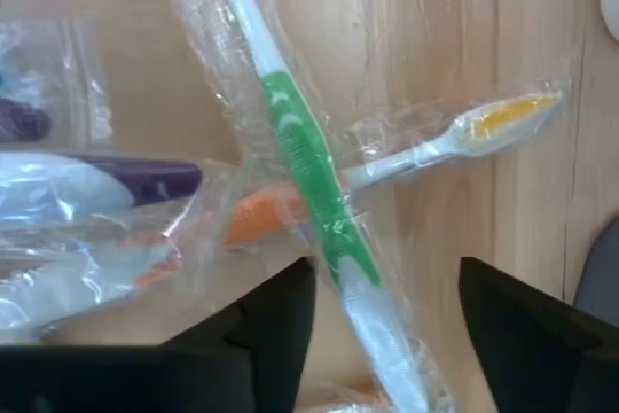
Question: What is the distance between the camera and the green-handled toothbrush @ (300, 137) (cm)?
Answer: 8.9

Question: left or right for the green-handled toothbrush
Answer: left

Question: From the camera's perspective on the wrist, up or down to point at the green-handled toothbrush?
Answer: up

